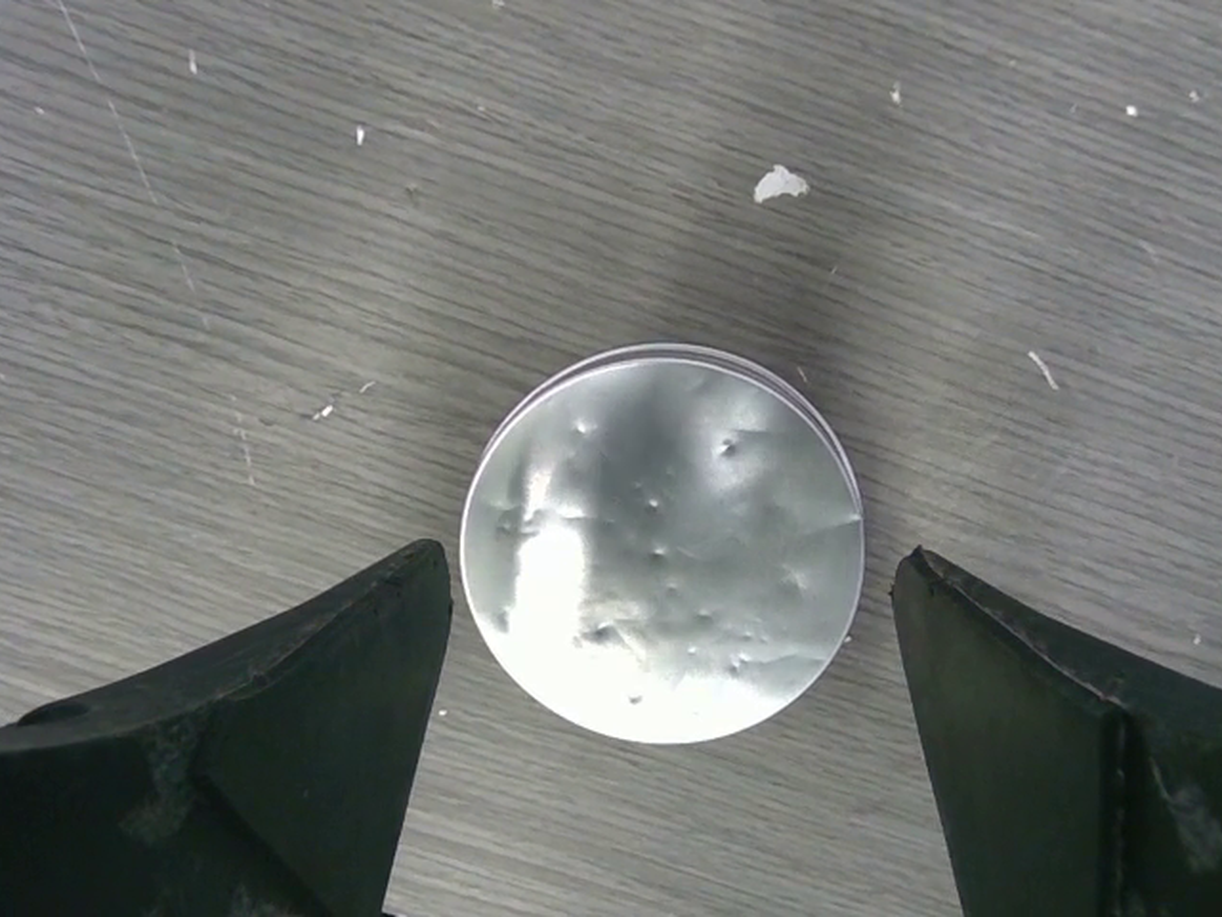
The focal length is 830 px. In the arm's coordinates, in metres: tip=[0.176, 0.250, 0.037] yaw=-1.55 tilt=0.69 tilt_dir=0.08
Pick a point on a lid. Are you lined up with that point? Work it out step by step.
Lid: pixel (652, 478)
Spot straight below the gripper: (675, 542)
Error right in the picture ≈ -0.005 m
Error up in the picture ≈ 0.013 m
Picture right, in the arm's axes = (cos(yaw), sin(yaw)) = (cos(-1.55), sin(-1.55)) = (0.021, -1.000)
Picture up, in the arm's axes = (-sin(yaw), cos(yaw)) = (1.000, 0.021)
Move = error right × picture right + error up × picture up = -0.005 × (0.021, -1.000) + 0.013 × (1.000, 0.021) = (0.013, 0.005) m
Target = tip + move = (0.176, 0.250) + (0.013, 0.005) = (0.189, 0.255) m
Distance to move = √(0.013² + 0.005²) = 0.014 m
Lined up (within 0.02 m)? 0.014 < 0.02, so yes
